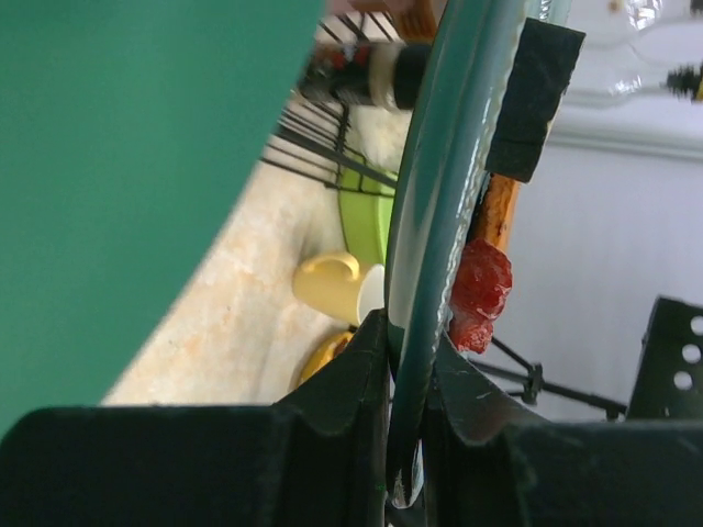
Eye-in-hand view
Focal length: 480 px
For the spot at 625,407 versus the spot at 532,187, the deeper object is the spot at 532,187.
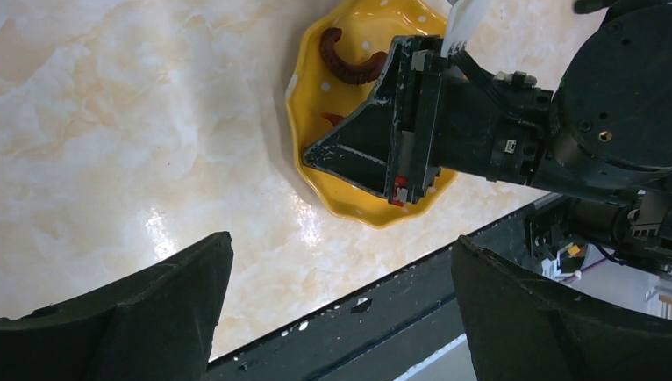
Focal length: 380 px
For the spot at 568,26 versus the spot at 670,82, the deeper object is the spot at 568,26.
